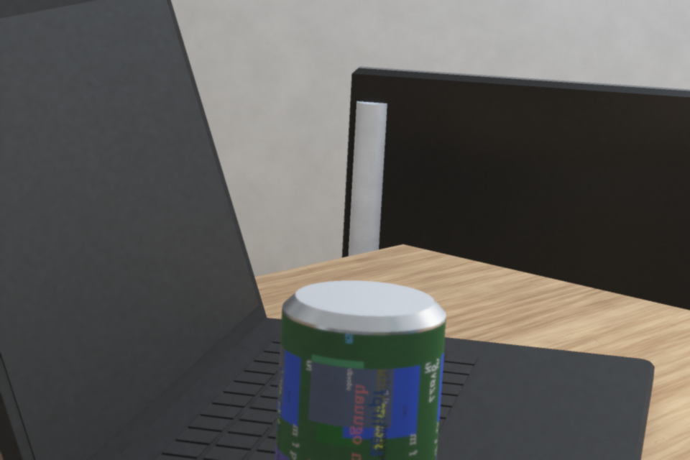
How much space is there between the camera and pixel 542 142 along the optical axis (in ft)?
5.086

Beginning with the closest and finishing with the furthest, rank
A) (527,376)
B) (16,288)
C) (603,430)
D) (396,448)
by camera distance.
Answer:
(396,448), (16,288), (603,430), (527,376)

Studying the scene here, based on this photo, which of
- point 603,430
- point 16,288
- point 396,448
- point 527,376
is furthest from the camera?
point 527,376

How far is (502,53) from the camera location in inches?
101.97

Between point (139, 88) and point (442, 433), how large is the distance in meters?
0.240

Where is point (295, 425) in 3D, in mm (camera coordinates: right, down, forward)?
(-16, 62, 546)

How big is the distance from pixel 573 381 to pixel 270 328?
177 mm

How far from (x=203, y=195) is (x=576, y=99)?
0.671 meters

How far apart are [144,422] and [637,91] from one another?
33.39 inches

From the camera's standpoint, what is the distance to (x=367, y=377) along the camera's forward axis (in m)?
0.533

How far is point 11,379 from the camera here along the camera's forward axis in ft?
2.209

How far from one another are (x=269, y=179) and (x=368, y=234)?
111.5cm

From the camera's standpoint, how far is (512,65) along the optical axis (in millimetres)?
2591

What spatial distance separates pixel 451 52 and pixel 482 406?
5.875ft

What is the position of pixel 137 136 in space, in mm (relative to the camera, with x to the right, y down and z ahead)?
(-104, -47, 866)

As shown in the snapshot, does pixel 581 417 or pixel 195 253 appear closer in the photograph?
pixel 581 417

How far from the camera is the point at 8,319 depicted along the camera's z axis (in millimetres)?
683

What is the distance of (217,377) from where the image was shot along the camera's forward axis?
0.872 m

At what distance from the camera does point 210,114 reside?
105.27 inches

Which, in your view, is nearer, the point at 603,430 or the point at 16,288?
the point at 16,288

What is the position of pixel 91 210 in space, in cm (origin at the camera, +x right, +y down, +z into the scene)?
(-11.6, -0.9, 78.8)

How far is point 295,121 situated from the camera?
2657 mm
